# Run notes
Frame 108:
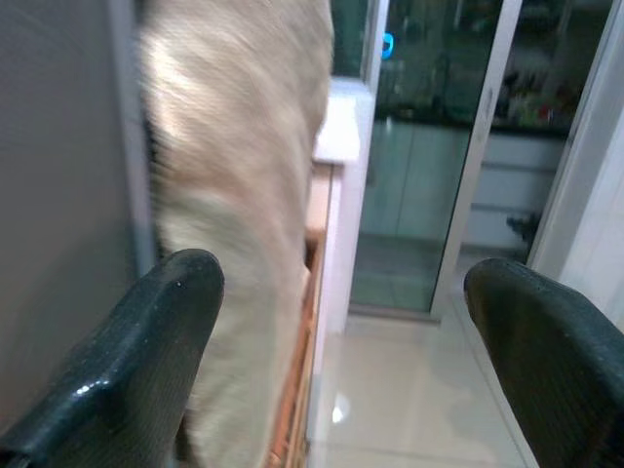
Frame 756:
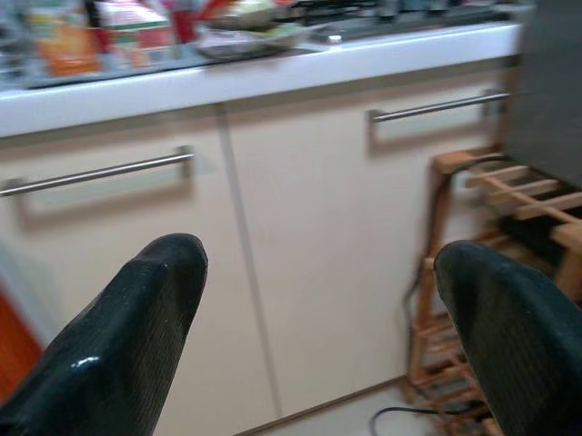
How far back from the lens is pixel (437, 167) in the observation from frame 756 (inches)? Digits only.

22.4

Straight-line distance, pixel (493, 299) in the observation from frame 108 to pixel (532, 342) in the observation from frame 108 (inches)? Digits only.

0.7

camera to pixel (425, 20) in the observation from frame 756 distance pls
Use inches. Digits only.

20.1

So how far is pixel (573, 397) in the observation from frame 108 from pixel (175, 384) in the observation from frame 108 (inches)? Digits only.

2.7

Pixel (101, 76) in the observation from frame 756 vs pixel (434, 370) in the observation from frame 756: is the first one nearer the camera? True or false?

true

